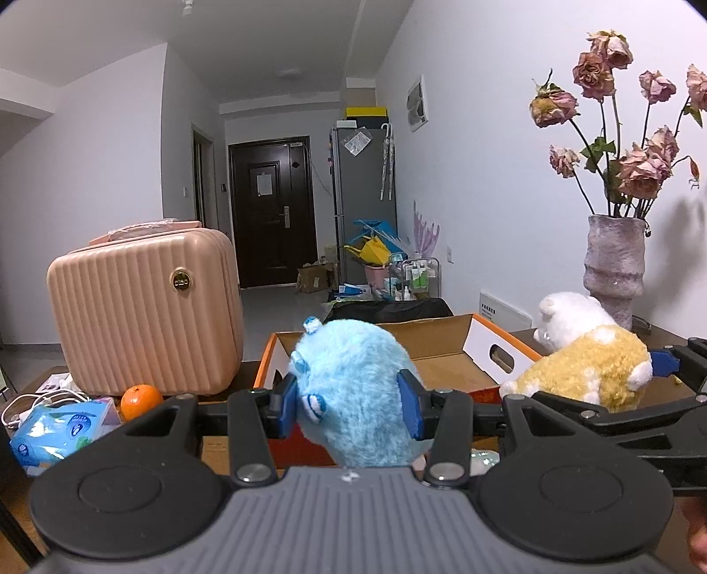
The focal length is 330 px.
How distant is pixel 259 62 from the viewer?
9.121 ft

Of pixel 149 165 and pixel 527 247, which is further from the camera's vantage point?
pixel 149 165

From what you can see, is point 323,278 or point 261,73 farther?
point 323,278

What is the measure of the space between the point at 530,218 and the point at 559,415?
1.188m

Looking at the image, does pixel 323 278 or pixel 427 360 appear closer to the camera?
pixel 427 360

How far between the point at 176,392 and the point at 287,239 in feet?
14.461

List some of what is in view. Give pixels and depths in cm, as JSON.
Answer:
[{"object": "open cardboard box", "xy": [442, 348], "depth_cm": 53.0}, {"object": "blue plush", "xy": [353, 389], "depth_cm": 12.9}, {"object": "pink case", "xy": [146, 309], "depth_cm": 37.9}]

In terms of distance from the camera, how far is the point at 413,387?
120 mm

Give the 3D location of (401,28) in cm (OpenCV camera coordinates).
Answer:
(39.5, -216.3, 200.4)

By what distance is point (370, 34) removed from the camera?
2.210 m

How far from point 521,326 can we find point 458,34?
145.4 centimetres

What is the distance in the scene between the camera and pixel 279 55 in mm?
2676

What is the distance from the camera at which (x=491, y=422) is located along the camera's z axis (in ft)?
0.311

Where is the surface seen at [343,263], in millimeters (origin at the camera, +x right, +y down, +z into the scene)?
(-76, -299, 3082)

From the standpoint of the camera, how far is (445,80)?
59.50 inches

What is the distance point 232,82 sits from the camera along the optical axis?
3154 mm

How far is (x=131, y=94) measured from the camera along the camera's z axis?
1957 mm

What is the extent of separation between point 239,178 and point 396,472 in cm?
488.6
